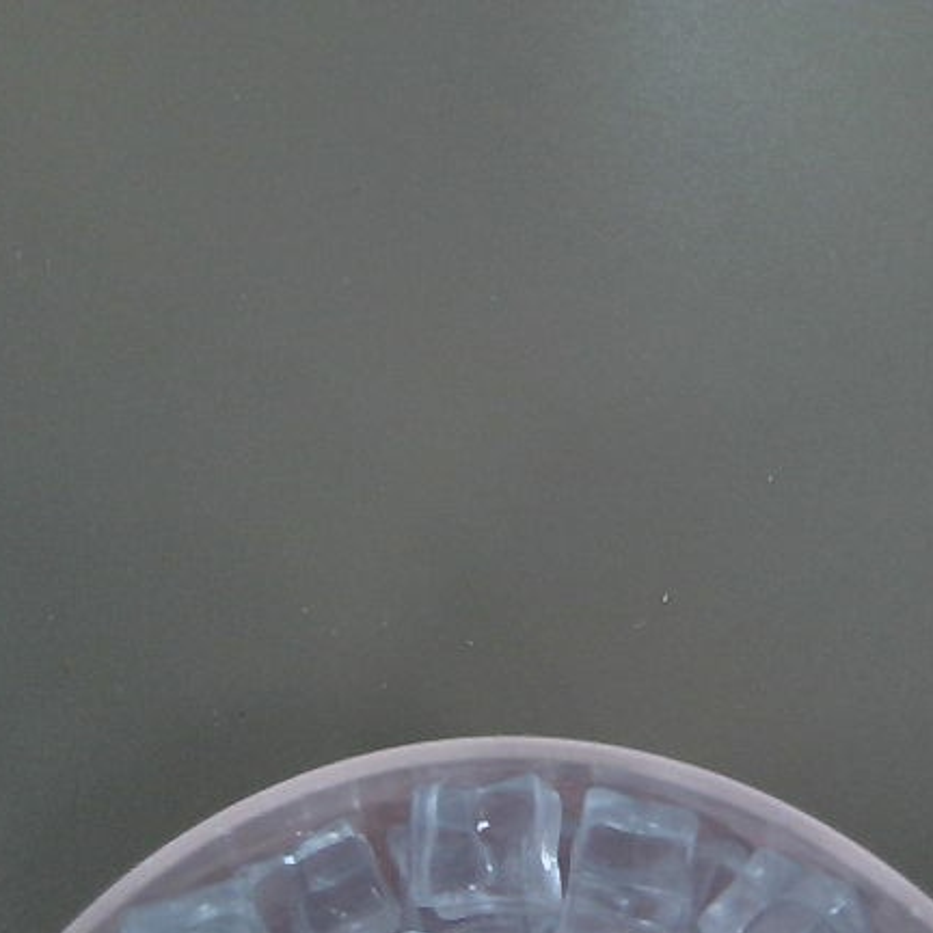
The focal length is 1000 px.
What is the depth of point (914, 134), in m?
0.281
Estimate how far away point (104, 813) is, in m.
0.263
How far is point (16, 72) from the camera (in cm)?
31.2
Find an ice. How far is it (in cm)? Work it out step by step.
Location: (629, 901)
Opposite edges: (568, 869), (693, 896)
Span in pixels = √((693 - 568)² + (896 - 869)²) = 128 px
Real span ≈ 2.3 cm
Distance = focal length · real span / span in pixels = 1000 · 2.3 / 128 = 18.0 cm
